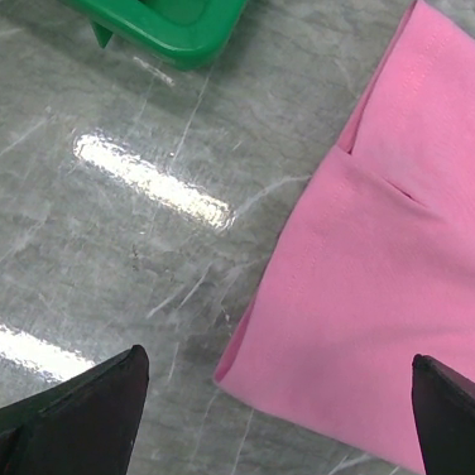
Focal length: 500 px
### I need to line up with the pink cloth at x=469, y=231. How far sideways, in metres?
0.101 metres to the right

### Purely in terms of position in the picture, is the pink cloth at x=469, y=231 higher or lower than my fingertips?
higher

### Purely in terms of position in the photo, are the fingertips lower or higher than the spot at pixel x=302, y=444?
higher

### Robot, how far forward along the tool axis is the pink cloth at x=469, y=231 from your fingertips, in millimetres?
129 millimetres

